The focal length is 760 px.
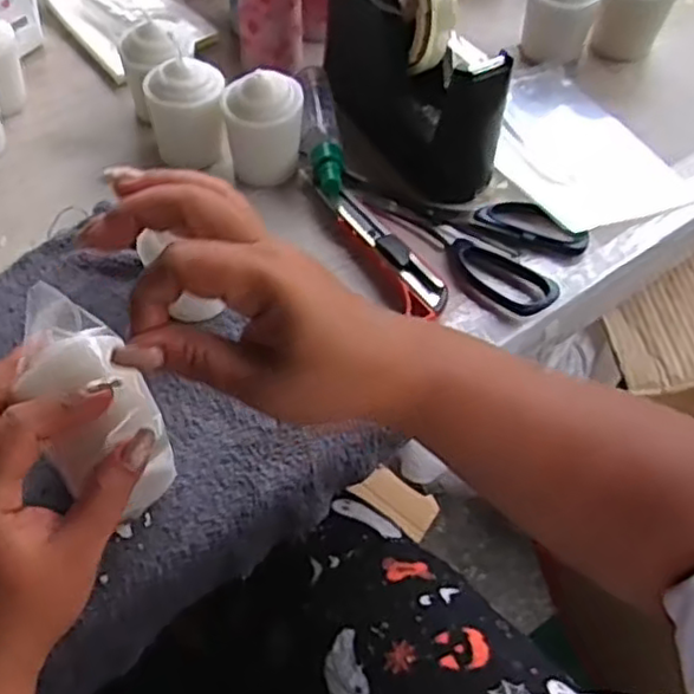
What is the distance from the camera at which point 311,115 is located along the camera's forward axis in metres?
0.579

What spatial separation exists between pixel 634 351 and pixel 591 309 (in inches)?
4.02

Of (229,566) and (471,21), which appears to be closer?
(229,566)

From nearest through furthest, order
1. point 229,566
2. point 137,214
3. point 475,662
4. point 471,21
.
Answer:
point 137,214 < point 229,566 < point 475,662 < point 471,21

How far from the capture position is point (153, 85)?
532 mm

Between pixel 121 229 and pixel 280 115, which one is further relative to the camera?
pixel 280 115

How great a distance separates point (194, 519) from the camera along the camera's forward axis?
0.407 metres

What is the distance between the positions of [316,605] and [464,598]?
0.104 meters

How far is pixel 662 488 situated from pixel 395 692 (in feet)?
0.795

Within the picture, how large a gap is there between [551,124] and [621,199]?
98mm

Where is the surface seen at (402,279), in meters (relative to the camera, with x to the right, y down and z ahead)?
(0.034, -0.043, 0.498)

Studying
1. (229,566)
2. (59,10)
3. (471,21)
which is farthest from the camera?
(471,21)

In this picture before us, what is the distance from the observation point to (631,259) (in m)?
0.548

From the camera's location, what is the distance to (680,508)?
0.334 meters

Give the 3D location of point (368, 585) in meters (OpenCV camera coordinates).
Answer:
(0.014, 0.171, 0.543)

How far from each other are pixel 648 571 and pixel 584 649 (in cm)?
30.1

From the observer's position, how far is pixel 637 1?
0.638 meters

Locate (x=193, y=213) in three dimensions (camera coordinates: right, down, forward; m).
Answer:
(-0.060, -0.051, 0.289)

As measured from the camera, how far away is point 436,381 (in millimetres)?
304

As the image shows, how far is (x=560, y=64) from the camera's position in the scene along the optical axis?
2.236ft

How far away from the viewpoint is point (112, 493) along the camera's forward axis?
0.308 metres

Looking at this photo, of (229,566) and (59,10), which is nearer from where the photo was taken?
(229,566)

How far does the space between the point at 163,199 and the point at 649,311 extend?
0.472m
